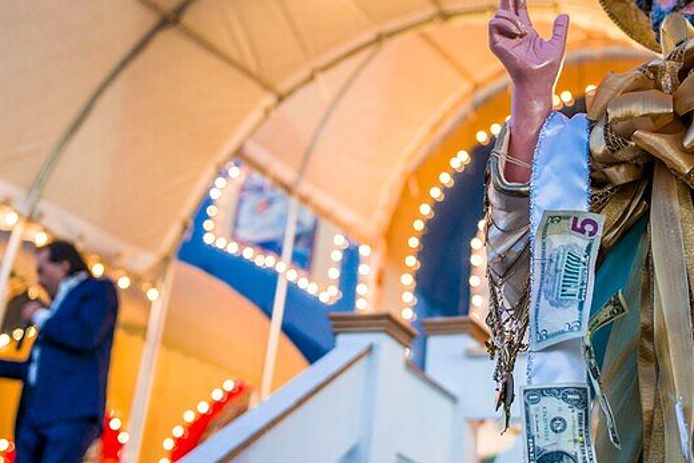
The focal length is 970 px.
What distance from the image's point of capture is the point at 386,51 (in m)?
8.87

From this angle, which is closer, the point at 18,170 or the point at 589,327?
the point at 589,327

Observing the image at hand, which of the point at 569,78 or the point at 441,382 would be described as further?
the point at 569,78

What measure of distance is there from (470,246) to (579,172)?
7.71 m

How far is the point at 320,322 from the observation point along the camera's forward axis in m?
9.66

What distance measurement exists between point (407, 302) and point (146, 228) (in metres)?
2.69

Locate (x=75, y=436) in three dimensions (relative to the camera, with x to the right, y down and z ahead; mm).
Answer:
(-1093, 821, 4049)

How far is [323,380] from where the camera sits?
106 inches

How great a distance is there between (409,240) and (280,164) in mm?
1519

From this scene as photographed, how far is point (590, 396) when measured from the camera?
4.42 feet

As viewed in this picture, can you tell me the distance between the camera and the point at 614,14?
2242mm

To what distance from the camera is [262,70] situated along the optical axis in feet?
25.8

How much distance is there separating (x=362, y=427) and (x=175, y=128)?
5.34 meters

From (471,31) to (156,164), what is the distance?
3128 millimetres

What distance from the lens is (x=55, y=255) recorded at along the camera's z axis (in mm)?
4422

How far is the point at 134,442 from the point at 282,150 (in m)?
2.84

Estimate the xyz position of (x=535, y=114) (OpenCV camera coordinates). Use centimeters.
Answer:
(31, -19, 157)

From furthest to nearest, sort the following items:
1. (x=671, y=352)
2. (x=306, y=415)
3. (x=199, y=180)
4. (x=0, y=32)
(x=199, y=180), (x=0, y=32), (x=306, y=415), (x=671, y=352)

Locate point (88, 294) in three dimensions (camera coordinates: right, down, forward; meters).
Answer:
(-1.10, 0.26, 4.23)

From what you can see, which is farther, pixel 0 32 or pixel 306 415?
pixel 0 32

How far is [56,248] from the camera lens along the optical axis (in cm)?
444

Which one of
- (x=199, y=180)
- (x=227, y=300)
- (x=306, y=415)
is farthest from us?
(x=227, y=300)

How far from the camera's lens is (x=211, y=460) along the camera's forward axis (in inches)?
88.2
